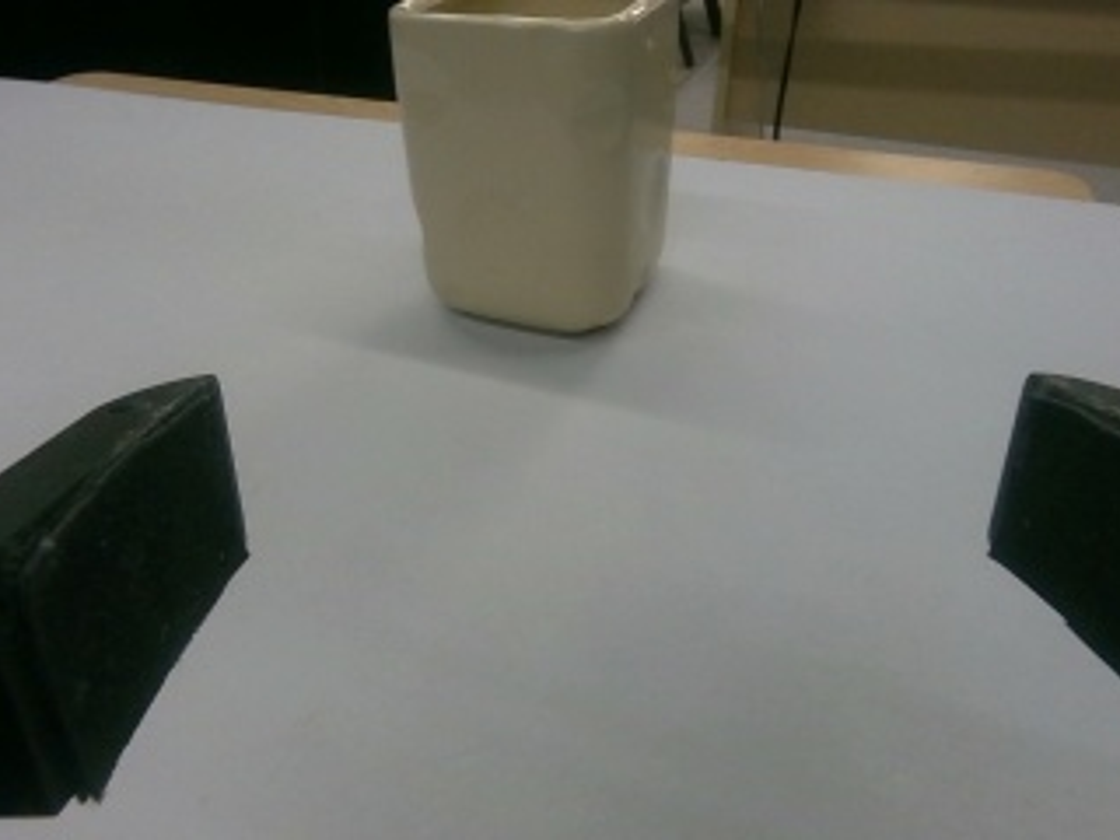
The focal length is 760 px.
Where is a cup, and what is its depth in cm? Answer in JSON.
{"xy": [533, 78], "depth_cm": 22.7}
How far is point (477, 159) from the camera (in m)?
0.25
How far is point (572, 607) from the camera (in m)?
0.19
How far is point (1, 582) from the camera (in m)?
0.06
